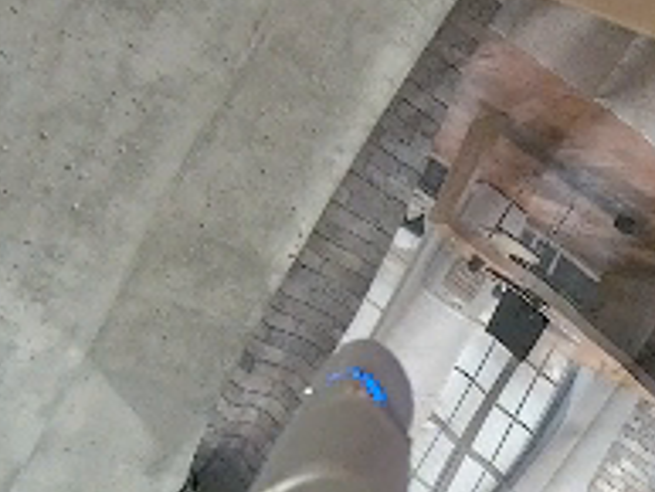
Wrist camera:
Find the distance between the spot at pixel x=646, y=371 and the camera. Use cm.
70.4
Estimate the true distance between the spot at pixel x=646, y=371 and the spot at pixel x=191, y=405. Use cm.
77.8
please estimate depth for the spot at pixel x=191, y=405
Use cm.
128.7
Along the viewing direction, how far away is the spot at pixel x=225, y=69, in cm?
111.9
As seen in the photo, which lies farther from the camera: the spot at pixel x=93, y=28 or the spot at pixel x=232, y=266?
spot at pixel x=232, y=266
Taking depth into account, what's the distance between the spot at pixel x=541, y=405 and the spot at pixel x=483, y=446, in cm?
9.0
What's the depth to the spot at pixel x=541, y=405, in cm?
80.5
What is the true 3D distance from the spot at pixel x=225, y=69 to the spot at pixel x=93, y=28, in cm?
14.9
